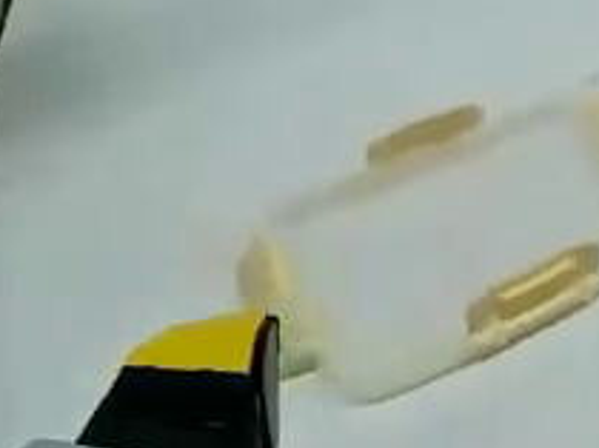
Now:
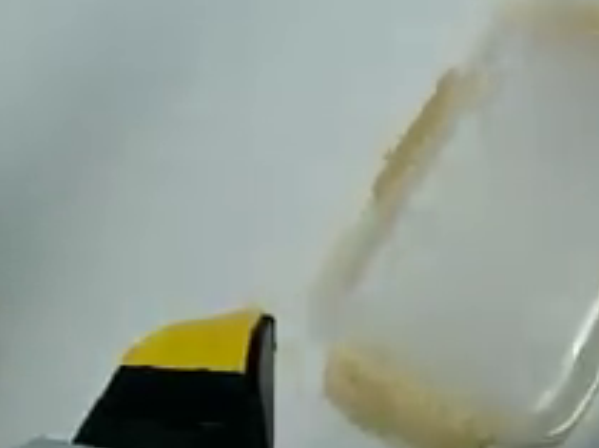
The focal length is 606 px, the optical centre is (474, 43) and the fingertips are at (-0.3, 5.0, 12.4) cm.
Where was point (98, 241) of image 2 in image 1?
[170, 103]
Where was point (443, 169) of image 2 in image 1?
[429, 175]
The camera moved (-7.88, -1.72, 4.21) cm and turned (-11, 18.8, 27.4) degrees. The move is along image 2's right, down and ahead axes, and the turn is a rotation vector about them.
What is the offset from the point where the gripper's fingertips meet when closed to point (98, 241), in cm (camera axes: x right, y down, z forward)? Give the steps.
Same point in image 1: (170, 103)
Lens distortion: too large to triangulate
Depth by eye: about 24.2 cm
Right of the camera: about -18.3 cm
Down from the camera: about 9.6 cm
Offset = (right, down, depth) - fingertips = (-18.3, 9.6, 24.2) - (-0.3, 5.0, 12.4) = (-18.0, 4.6, 11.8) cm
Would the fingertips close on that exact spot? no
